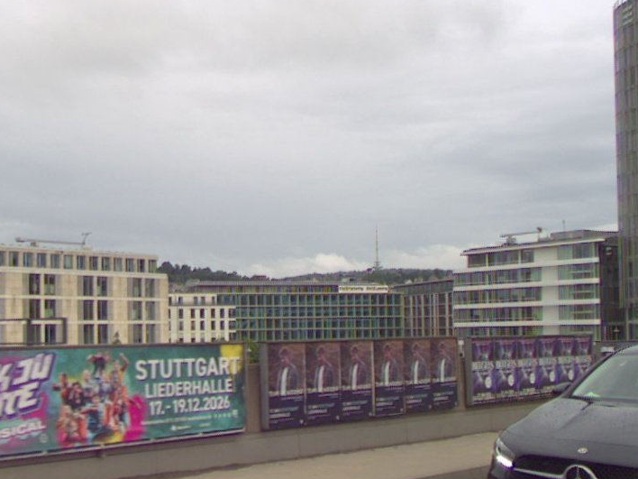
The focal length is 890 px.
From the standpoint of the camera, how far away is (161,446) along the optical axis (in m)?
8.04

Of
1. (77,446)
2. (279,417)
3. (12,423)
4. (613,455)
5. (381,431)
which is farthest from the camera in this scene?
(381,431)

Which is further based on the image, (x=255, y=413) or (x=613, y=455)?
(x=255, y=413)

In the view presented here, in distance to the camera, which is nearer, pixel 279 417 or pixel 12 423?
pixel 12 423

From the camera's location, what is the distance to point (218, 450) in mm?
8561

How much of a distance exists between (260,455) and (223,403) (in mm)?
767

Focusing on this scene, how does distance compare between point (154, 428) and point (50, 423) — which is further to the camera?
point (154, 428)

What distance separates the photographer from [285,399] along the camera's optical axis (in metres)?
9.28

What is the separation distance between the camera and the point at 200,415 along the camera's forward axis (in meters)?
8.35

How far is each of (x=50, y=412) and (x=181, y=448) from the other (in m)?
1.57

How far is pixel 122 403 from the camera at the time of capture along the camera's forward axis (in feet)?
24.9

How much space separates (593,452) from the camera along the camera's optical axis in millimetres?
6329

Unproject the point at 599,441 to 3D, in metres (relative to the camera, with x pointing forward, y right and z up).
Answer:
(6.29, 1.80, -1.29)

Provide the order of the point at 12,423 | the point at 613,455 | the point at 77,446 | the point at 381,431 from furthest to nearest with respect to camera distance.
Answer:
the point at 381,431
the point at 77,446
the point at 12,423
the point at 613,455

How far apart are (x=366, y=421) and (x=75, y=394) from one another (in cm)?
417

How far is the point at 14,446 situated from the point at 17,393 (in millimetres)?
420

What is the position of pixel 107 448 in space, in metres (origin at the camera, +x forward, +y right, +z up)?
(7.50, -1.82, -1.74)

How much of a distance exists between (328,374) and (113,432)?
3.03 metres

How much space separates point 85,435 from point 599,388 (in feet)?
14.0

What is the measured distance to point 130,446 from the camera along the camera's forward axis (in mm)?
7741

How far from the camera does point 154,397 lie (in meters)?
7.91

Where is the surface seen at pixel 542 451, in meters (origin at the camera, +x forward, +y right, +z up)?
(6.63, 1.53, -1.44)

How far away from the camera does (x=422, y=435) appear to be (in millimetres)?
11240
